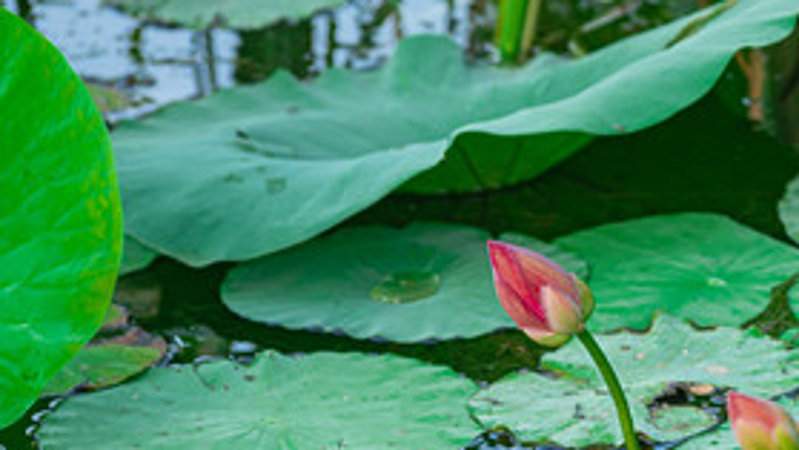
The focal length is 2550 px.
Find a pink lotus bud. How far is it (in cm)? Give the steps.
Position in the image: (539, 293)
Opposite edges: (488, 245), (579, 331)
Span in the image = √((579 - 488)² + (331 - 245)²) = 125 px
True span ≈ 7.9 cm
Distance = focal length × true span / span in the image = 2550 × 7.9 / 125 = 161.2 cm
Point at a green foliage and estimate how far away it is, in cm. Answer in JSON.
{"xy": [425, 124], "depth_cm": 216.9}
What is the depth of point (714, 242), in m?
2.089
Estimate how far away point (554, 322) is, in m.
1.616
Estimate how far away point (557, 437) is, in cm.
180.8
